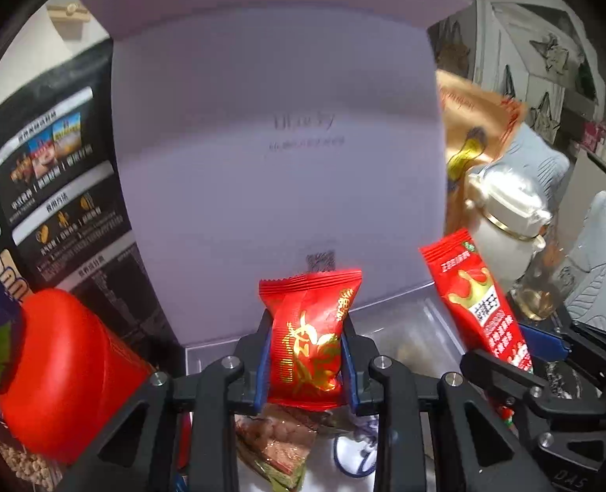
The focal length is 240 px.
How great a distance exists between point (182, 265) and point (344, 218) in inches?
4.06

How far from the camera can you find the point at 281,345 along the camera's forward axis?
86mm

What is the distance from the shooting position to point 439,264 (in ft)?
0.36

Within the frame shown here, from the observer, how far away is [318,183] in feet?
0.45

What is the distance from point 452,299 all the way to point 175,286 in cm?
15.7

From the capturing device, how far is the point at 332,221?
0.15 metres

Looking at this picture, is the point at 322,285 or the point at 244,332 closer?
the point at 322,285

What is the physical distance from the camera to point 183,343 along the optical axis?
15.1 cm

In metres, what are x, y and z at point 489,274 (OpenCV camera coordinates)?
(0.116, 0.017, 0.116)

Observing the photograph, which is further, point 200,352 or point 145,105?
point 200,352

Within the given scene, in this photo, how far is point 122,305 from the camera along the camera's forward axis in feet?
0.44

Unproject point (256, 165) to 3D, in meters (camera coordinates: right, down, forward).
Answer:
(-0.025, -0.044, 0.124)

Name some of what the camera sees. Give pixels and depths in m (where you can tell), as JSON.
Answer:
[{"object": "red canister", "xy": [65, 373]}, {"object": "open lilac box", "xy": [211, 354], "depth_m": 0.156}]

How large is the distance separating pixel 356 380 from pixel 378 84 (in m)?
0.16

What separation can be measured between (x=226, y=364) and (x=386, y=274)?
0.14 metres

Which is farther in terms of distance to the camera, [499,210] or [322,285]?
[499,210]

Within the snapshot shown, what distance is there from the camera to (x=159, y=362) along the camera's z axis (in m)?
0.17

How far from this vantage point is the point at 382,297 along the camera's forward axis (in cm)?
18.2
